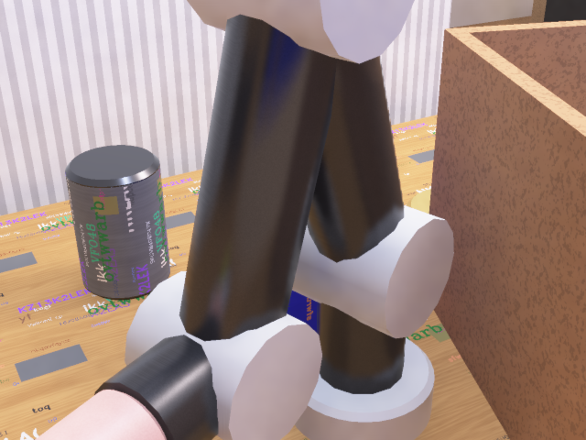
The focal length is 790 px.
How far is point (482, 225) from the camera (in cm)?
52.2
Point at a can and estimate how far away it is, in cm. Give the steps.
Location: (119, 220)
Edge pixels: (110, 146), (127, 299)
Apparent size = sqrt((127 - 110)**2 + (299 - 146)**2) = 154 px
True size ~ 12.6 cm
Depth = focal length * true size / apparent size = 790 * 12.6 / 154 = 64.6 cm
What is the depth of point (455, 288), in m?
0.583
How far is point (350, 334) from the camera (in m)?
0.477
